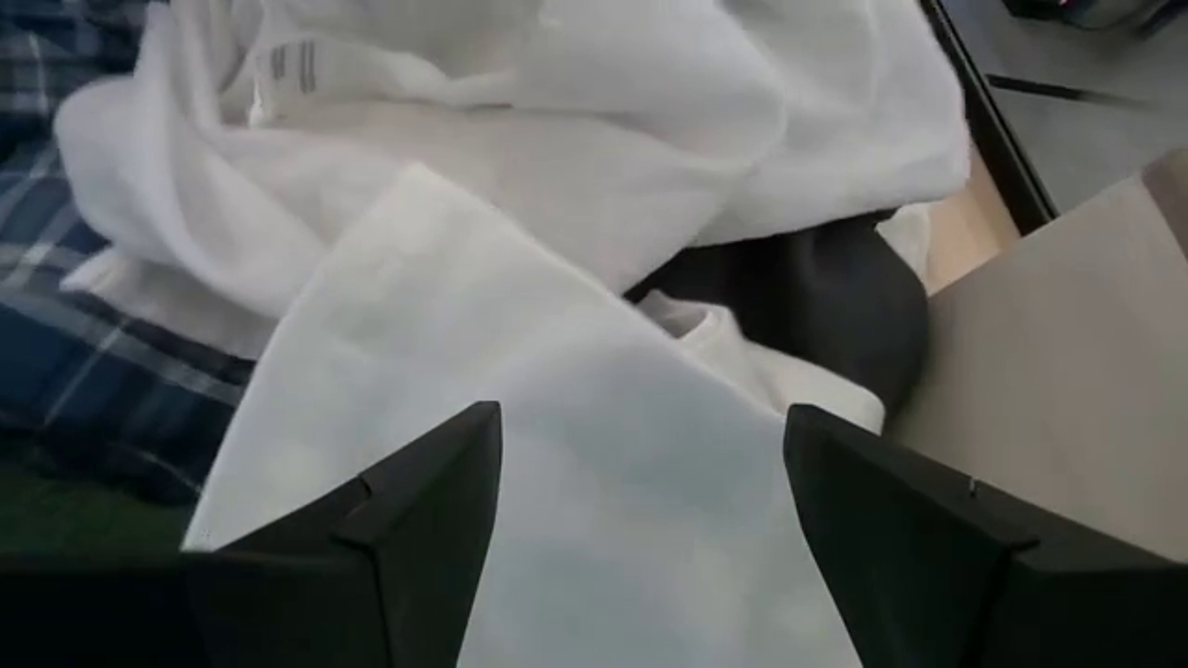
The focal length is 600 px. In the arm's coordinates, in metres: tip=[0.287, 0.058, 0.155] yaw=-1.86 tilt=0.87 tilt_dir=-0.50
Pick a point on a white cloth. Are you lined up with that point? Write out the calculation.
White cloth: at (613, 466)
Going straight down, the gripper lands at: (622, 460)
Error right in the image ~ -0.002 m
Error up in the image ~ -0.001 m
Image right, in the arm's axes = (cos(yaw), sin(yaw)) = (cos(-1.86), sin(-1.86)) = (-0.285, -0.958)
Image up, in the arm's axes = (-sin(yaw), cos(yaw)) = (0.958, -0.285)
Move = error right * image right + error up * image up = -0.002 * (-0.285, -0.958) + (-0.001) * (0.958, -0.285) = (0.000, 0.002) m
Target = tip + move = (0.287, 0.058) + (0.000, 0.002) = (0.287, 0.060) m
Distance to move = sqrt(0.000**2 + 0.002**2) = 0.002 m
Lined up (within 0.02 m)? 0.002 < 0.02, so yes
